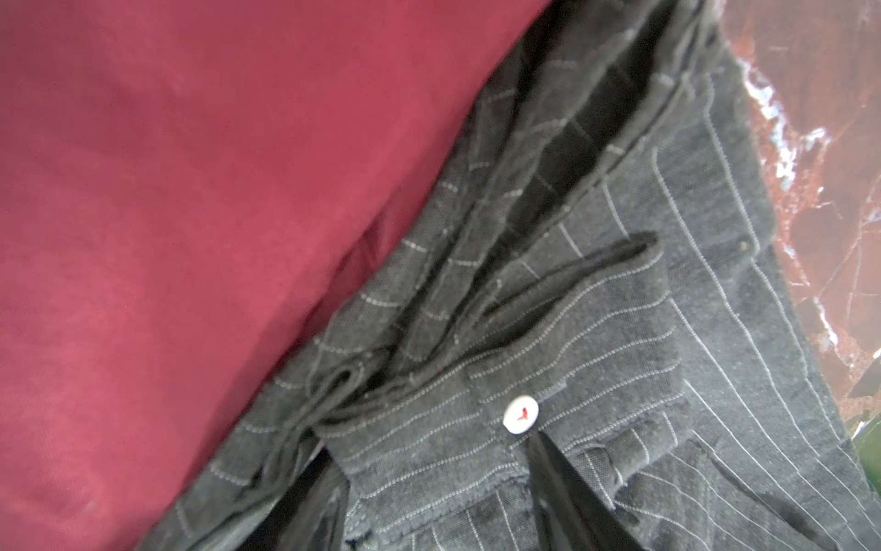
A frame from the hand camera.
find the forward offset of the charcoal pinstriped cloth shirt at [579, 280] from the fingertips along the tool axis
For the fingertips to be even with the charcoal pinstriped cloth shirt at [579, 280], the arm must advance 10 millimeters.

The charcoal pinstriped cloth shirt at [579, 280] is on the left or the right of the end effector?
The charcoal pinstriped cloth shirt at [579, 280] lies to the gripper's right.

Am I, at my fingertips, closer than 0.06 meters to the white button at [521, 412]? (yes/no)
Yes.

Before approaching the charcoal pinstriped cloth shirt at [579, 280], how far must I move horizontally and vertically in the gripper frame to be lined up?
The sideways and vertical offset from the gripper's axis to the charcoal pinstriped cloth shirt at [579, 280] is 38 millimeters to the right and 50 millimeters up.

